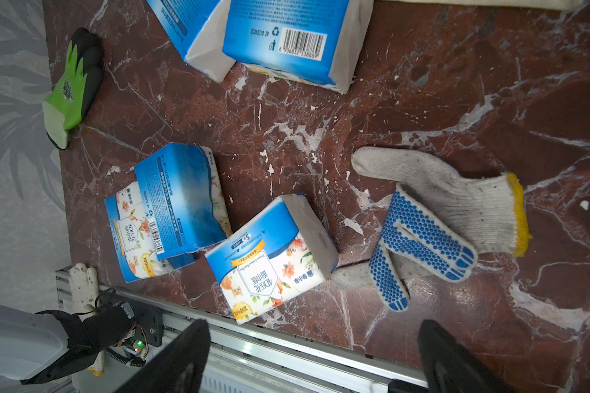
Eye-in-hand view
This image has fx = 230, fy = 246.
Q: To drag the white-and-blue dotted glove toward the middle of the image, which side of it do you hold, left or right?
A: left
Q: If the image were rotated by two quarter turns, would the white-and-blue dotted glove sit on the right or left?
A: left
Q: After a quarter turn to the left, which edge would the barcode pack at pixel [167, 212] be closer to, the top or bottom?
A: bottom
